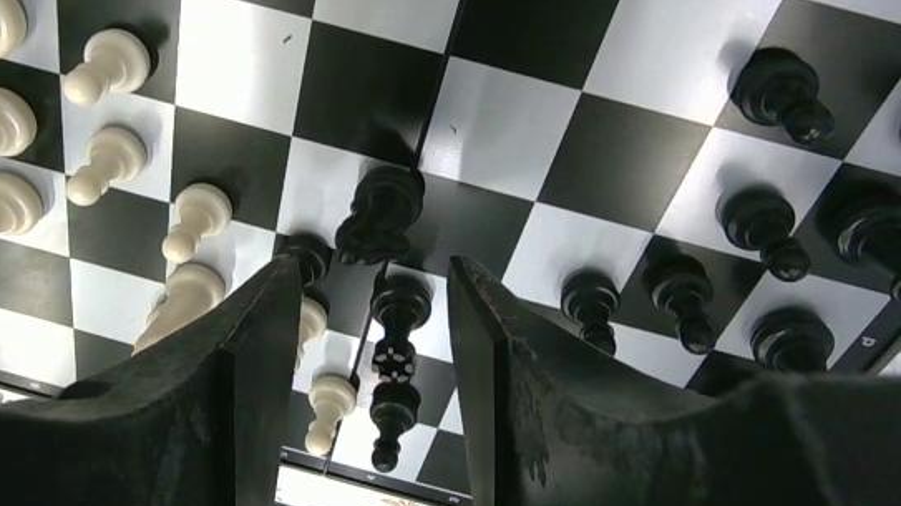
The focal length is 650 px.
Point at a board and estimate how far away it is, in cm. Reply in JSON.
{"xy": [553, 90], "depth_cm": 15.1}
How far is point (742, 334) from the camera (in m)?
0.179
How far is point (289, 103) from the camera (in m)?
0.163
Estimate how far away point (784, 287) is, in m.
0.169
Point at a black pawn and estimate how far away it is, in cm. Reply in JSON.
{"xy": [777, 87], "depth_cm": 13.5}
